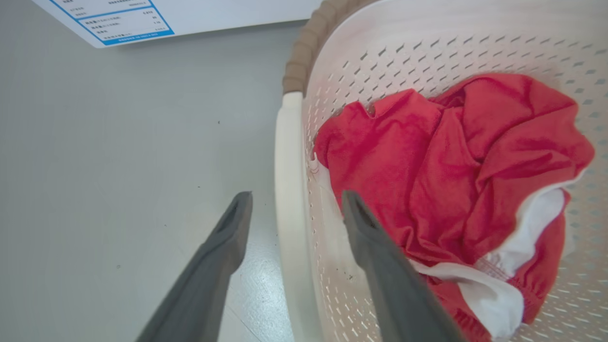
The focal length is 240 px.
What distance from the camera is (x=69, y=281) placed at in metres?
0.25

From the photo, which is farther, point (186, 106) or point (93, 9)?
point (186, 106)

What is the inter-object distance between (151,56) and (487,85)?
34.4cm

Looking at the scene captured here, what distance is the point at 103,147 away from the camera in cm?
26.0

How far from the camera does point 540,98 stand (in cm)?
17.6

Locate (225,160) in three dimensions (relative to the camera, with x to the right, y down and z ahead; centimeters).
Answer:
(-8.7, -1.2, 26.1)

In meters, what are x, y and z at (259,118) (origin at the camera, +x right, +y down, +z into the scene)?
(-0.051, -0.058, 0.263)

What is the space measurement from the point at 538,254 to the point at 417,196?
91 millimetres

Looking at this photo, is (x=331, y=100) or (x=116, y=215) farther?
(x=116, y=215)

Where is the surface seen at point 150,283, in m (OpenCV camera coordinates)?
(-0.163, 0.120, 0.250)

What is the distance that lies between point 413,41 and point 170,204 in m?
0.27

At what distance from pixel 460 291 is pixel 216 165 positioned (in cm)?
24.3

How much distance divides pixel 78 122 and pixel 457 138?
0.40 meters

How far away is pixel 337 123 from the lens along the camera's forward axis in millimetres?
217

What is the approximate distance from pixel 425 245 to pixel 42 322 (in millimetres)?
407

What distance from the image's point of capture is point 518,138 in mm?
172

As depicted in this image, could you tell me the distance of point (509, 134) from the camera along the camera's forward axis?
0.578ft

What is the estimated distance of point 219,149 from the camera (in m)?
0.26

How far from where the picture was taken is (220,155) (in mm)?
261

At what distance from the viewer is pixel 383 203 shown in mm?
221
